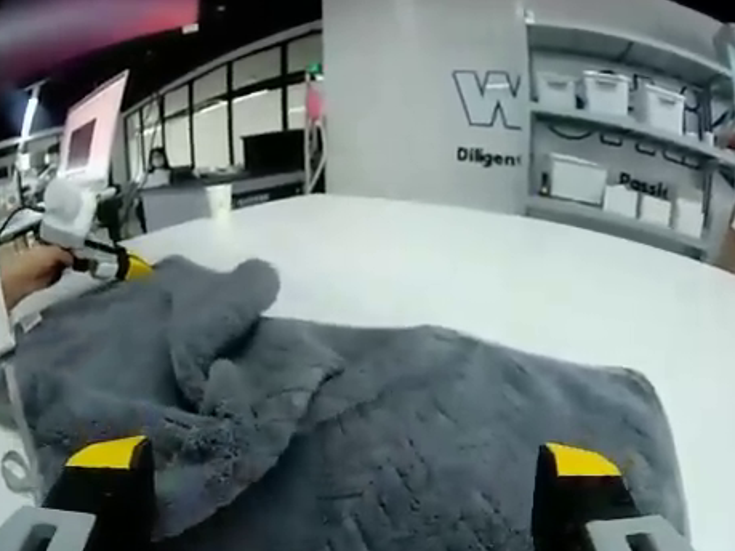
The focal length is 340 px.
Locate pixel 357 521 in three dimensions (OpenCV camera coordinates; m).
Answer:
(-0.002, 0.108, 0.122)

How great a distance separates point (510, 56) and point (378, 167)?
1477 millimetres

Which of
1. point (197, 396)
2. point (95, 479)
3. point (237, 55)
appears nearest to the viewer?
point (95, 479)

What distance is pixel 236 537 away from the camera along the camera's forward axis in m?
0.106

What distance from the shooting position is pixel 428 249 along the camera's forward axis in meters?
0.539

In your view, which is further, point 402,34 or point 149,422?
point 402,34

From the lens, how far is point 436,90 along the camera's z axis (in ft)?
7.829

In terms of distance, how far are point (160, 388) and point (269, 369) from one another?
0.079 m

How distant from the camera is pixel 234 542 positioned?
0.103 metres

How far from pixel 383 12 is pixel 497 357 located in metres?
3.034

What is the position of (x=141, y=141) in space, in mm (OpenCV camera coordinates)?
(-4436, -2791, 5325)

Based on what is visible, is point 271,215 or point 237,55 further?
point 237,55

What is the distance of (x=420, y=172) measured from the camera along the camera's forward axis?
105.49 inches

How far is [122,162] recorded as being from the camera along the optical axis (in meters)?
5.550

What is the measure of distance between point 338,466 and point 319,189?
294.4 centimetres

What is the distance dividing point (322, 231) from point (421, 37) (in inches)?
98.71

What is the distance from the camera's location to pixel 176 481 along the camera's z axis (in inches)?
4.74

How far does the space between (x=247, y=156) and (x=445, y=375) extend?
13.910 ft

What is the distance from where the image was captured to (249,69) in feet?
12.130

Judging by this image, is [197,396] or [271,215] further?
[271,215]

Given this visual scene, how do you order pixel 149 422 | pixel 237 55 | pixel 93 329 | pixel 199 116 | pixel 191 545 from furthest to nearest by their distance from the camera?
pixel 199 116, pixel 237 55, pixel 93 329, pixel 149 422, pixel 191 545

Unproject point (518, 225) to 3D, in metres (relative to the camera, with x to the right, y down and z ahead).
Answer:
(0.368, -0.125, 0.765)

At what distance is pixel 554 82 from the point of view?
1.594 m
